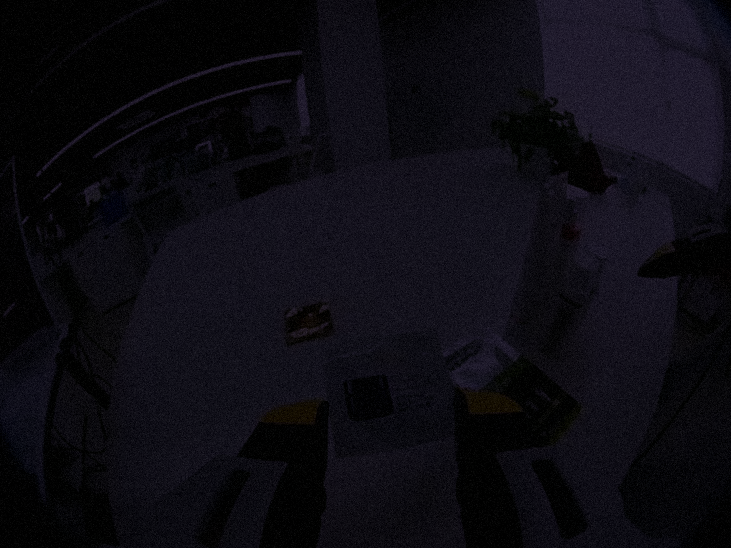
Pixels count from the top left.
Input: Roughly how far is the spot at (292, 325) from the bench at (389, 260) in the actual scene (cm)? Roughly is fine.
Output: 19
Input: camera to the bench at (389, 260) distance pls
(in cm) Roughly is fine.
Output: 44
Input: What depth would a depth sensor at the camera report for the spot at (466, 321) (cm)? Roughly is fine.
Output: 30
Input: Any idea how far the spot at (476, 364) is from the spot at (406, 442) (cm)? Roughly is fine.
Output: 17
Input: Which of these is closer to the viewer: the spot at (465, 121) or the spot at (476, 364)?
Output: spot at (476, 364)
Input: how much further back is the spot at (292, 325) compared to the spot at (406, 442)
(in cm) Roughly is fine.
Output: 24
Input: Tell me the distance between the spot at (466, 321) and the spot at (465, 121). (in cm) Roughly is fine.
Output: 292
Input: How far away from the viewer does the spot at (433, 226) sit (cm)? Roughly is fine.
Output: 53
